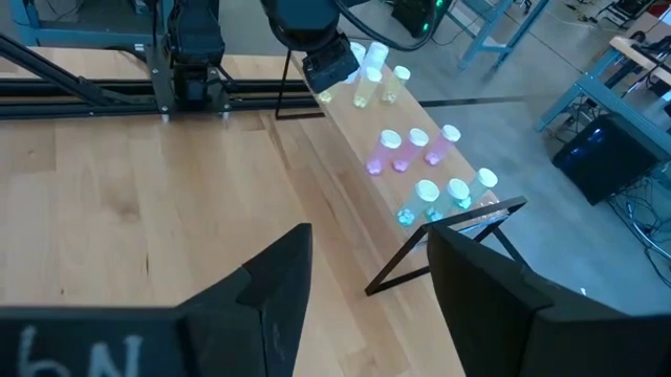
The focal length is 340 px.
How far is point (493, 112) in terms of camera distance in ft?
9.625

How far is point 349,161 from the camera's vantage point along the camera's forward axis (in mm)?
688

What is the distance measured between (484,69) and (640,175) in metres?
1.737

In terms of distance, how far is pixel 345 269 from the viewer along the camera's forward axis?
52.7 cm

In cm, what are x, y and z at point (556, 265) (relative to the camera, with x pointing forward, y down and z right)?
(195.6, 46.5, 128.7)

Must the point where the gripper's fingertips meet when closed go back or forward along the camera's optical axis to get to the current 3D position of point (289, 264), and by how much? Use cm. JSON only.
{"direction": "back", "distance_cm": 3.1}

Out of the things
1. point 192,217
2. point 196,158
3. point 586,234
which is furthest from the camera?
point 586,234

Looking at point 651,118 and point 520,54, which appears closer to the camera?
point 651,118

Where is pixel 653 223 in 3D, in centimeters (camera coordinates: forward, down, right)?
(252.7, 28.7, 239.8)

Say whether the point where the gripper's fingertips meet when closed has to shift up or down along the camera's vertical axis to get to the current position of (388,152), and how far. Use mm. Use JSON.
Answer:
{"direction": "up", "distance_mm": 61}

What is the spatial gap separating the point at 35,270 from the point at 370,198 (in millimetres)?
493

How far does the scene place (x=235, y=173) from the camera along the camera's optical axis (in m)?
0.578

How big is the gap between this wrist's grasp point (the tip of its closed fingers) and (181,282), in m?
0.404

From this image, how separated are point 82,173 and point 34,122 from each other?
0.128 m

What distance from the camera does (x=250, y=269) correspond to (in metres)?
0.075

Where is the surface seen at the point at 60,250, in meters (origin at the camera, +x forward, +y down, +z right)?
(0.416, 0.081, -0.340)

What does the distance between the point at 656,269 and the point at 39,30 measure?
379.1 cm

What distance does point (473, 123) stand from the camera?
8.917 feet

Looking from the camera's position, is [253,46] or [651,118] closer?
[253,46]

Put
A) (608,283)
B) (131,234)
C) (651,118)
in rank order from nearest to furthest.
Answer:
(131,234), (608,283), (651,118)

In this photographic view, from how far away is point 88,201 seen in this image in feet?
1.528

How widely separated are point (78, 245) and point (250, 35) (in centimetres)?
229.5

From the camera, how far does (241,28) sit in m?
2.411

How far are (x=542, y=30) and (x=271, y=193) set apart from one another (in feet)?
15.775

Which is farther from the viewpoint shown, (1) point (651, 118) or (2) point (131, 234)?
(1) point (651, 118)

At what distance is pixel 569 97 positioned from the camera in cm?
286.2

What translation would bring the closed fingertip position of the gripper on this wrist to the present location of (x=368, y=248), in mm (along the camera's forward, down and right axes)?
(457, 87, 45)
